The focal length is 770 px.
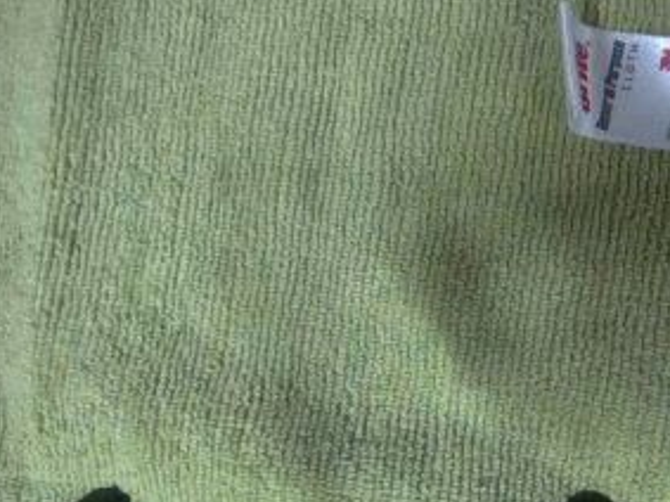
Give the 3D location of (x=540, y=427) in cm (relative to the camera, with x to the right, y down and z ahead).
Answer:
(4.2, 3.6, 15.6)

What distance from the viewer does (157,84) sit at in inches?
6.70

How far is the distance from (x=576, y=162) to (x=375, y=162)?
0.04 m

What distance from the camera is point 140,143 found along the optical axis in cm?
17.1

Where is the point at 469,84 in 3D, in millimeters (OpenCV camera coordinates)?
(28, -34, 158)

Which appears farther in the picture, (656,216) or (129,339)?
(129,339)

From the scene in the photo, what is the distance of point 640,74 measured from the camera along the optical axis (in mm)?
151

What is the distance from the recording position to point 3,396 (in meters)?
0.18

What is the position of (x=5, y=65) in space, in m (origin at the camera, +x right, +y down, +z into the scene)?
(-0.075, -0.043, 0.177)

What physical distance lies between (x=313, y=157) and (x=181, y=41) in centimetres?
3.9

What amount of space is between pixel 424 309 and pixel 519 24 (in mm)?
61

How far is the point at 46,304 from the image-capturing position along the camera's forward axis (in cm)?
17.6

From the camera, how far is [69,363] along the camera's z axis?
17.5 cm

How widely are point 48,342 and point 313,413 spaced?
6.4 centimetres

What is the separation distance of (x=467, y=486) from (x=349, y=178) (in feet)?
0.23

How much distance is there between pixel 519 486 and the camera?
0.514 feet

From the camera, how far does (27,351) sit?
6.95 inches

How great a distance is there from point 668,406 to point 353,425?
64 millimetres

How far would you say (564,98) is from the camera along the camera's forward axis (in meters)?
0.15
